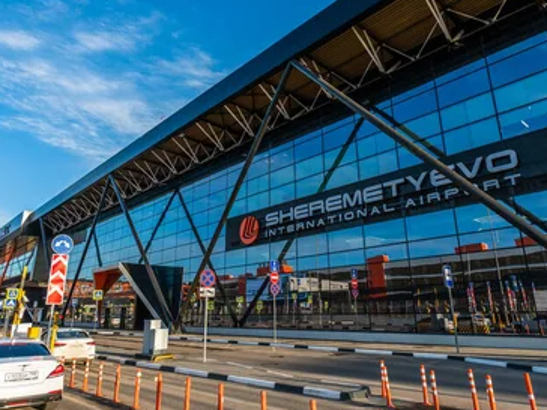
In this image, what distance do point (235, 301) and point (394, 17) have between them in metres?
20.8

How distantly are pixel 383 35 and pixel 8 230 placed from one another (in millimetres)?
65381

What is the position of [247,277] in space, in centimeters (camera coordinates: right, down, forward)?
(-185, 502, 2947)

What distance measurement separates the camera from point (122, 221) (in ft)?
150

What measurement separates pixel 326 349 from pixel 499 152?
11777 mm

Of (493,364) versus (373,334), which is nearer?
(493,364)

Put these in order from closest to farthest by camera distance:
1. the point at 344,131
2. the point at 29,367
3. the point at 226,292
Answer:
the point at 29,367, the point at 344,131, the point at 226,292

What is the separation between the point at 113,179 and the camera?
37553 millimetres

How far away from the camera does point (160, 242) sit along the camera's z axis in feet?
126

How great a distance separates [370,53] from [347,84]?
3.86 m

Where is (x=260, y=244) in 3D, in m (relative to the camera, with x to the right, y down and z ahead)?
(-0.90, 2.68, 29.17)

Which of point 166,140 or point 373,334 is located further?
point 166,140

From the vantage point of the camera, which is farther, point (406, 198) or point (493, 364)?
point (406, 198)

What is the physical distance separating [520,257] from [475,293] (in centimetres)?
245

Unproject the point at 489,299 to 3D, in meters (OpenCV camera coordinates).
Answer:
(9.43, 4.11, 18.43)

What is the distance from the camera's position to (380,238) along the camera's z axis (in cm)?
2225

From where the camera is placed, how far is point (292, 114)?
2914 cm

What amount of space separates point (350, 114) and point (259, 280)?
1249 centimetres

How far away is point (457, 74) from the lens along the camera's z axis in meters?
21.1

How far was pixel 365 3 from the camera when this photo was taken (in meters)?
19.1

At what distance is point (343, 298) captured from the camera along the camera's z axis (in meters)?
23.6

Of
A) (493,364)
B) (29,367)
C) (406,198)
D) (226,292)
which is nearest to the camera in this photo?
(29,367)

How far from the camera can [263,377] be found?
40.0 ft
